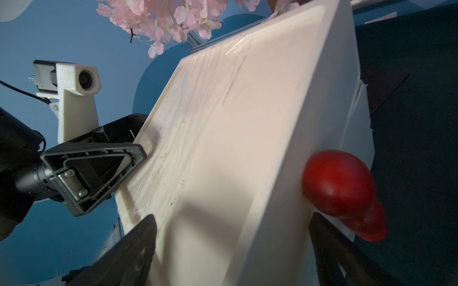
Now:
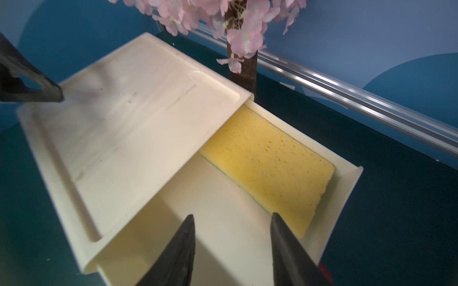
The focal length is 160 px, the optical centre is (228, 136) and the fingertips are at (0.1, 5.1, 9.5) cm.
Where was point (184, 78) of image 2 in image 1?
[229, 61]
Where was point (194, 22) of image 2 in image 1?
[221, 2]
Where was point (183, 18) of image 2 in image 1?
[208, 9]
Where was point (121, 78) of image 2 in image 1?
[173, 108]
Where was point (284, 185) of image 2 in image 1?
out of view
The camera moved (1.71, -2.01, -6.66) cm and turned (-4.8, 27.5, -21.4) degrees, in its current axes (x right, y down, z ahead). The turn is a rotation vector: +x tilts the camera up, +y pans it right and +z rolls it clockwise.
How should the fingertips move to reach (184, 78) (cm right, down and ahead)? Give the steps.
In image 1: (229, 61)
Lens distortion: small
With the camera's turn undone = (229, 61) rotated by (4.8, -27.5, 21.4) degrees = (182, 29)
Shift in y = 29 − 78 = -49 px
Pixels from centre = 29 − 136 = -107 px
Depth = (focal length × move down − pixels from centre × move ahead) ÷ shift = (160 × (-2.01) − (-107) × (-6.66)) ÷ (-49) = (-321.6 − 712.62) ÷ (-49) = -1034.22 ÷ (-49) = 21.1 cm
Right of the camera ≈ -5.9 cm
Down from the camera ≈ -7.1 cm
From the fingertips = (right, down, depth) − fingertips = (-5.9, -7.1, 21.1) − (0.1, 5.1, 9.5) = (-6.0, -12.2, 11.6) cm
If I closed now, would that point be between the fingertips? no
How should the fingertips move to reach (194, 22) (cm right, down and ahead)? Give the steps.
In image 1: (221, 2)
Lens distortion: small
With the camera's turn undone = (221, 2) rotated by (4.8, -27.5, 21.4) degrees = (198, -40)
Shift in y = -40 − 22 = -62 px
Pixels from centre = -40 − 136 = -176 px
Depth = (focal length × move down − pixels from centre × move ahead) ÷ shift = (160 × (-2.01) − (-176) × (-6.66)) ÷ (-62) = (-321.6 − 1172.16) ÷ (-62) = -1493.76 ÷ (-62) = 24.1 cm
Right of the camera ≈ -5.1 cm
Down from the camera ≈ -16.0 cm
From the fingertips = (right, down, depth) − fingertips = (-5.1, -16.0, 24.1) − (0.1, 5.1, 9.5) = (-5.2, -21.1, 14.6) cm
If I closed now, would that point be between the fingertips? no
